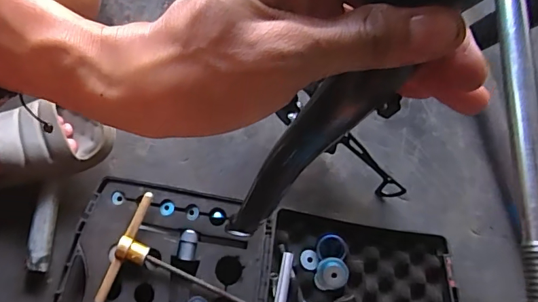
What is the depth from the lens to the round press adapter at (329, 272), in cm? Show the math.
Edge pixels: (314, 274), (349, 274)
Actual size across the view ≈ 4.8 cm
Size in pixels = 349 - 314 = 35 px
Focal length ≈ 440 px
Distance from the camera = focal length × actual size / size in pixels = 440 × 4.8 / 35 = 60.3 cm
